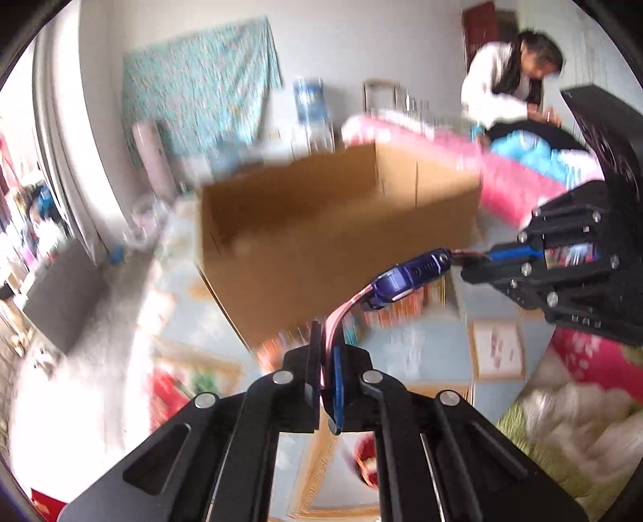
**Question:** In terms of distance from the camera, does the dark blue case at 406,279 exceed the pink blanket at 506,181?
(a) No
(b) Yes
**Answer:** (a)

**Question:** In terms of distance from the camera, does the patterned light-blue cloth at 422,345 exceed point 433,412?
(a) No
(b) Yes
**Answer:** (b)

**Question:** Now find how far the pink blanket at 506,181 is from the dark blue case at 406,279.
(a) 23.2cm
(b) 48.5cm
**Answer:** (b)

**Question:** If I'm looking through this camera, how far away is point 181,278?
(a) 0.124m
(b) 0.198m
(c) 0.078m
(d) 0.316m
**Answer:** (d)

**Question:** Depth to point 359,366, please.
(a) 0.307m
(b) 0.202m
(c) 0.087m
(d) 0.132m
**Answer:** (c)

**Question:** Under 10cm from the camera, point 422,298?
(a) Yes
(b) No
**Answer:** (b)

